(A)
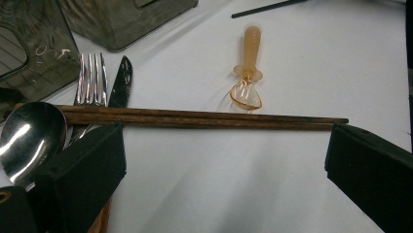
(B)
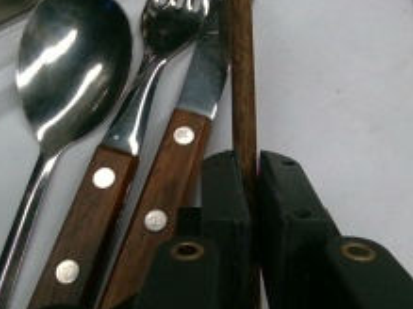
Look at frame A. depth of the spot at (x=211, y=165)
14.3 cm

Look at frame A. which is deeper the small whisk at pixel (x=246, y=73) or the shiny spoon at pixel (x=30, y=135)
The small whisk

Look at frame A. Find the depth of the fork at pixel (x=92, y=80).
17.7 cm

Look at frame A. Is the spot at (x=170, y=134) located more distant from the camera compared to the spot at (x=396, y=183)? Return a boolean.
True

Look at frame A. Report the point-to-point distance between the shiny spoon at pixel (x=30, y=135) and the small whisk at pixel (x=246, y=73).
16.6 cm

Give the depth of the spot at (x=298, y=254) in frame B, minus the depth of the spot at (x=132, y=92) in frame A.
-10.1 cm

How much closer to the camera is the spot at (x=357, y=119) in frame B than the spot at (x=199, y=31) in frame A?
10.8 cm

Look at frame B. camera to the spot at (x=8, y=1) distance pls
14.2 cm

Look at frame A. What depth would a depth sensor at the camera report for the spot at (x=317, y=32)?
27.6 cm

